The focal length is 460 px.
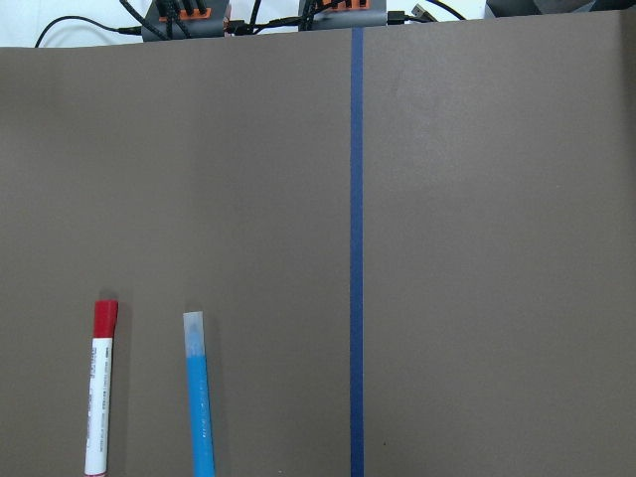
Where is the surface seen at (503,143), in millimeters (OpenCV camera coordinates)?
(151, -76, 373)

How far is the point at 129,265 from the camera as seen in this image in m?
0.394

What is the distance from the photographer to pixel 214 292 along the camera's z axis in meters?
0.382

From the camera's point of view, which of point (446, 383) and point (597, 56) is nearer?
point (446, 383)

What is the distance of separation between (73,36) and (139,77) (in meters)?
0.209

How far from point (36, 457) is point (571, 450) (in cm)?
42.4

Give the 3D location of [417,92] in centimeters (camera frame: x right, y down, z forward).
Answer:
(8.4, -12.2, 38.7)

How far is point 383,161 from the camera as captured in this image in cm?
38.2

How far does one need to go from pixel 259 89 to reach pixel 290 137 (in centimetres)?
5.3

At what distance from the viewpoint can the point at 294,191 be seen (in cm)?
38.7

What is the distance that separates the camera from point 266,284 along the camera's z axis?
0.378 m

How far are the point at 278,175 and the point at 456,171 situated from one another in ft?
0.484

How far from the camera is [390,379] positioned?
14.04 inches

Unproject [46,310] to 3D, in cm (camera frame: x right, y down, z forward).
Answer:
(-23.6, 6.4, 39.7)

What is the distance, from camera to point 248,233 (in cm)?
38.6

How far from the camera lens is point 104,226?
1.318 ft

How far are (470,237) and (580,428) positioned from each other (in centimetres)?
16.1

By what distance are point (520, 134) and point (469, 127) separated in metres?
0.040

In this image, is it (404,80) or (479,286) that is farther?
(404,80)

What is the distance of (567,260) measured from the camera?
35.4 cm
